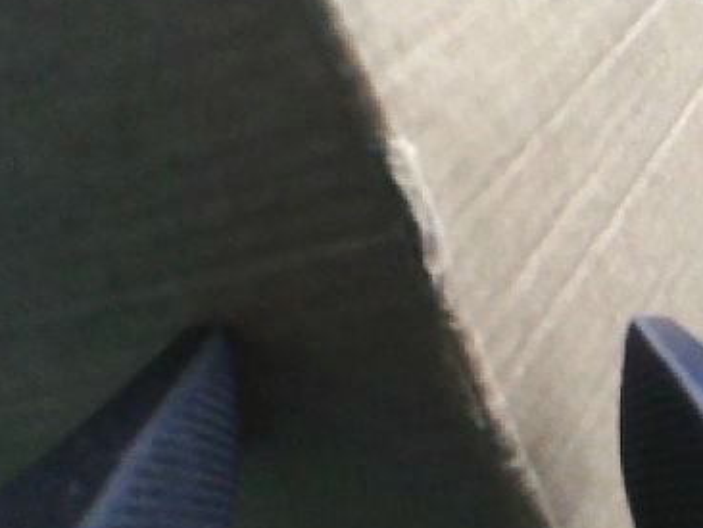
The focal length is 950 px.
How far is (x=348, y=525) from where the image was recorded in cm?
12.8

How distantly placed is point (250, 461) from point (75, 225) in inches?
1.46

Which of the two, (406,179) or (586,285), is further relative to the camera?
(586,285)

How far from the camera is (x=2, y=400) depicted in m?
0.13

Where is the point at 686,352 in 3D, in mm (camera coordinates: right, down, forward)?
(37, 10, 105)

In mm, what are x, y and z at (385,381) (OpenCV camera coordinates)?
(4, 14, 116)

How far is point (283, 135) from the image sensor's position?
10.5 cm

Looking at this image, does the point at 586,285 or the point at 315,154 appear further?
the point at 586,285

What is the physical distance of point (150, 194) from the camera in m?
0.11

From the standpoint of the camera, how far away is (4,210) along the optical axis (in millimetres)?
120

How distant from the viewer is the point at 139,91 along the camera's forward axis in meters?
0.11

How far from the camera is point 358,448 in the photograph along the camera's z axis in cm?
12.2

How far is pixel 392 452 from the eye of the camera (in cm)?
12.1

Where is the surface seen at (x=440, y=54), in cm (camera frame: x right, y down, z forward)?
(1.1, -2.6, 11.7)

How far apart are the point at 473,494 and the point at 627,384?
0.91 inches

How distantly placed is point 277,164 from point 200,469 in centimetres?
3.3

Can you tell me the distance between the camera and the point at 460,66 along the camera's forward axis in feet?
0.40

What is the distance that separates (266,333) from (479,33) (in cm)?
4.9

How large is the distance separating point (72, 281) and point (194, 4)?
0.132 ft
